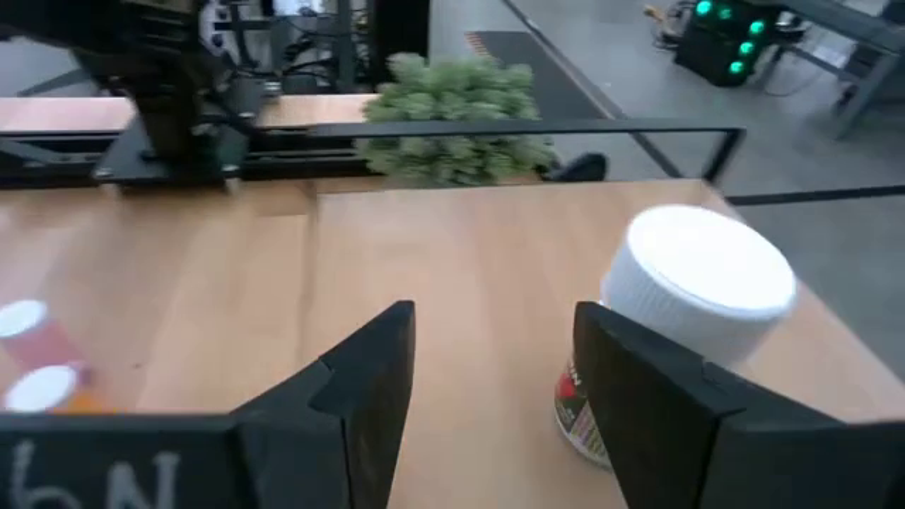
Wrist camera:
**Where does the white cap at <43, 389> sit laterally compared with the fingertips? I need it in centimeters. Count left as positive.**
20.4

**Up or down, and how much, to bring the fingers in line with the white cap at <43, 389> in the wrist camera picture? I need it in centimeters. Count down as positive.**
8.0

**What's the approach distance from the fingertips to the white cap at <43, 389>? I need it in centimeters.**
8.4

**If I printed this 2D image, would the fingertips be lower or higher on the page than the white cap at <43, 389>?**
higher

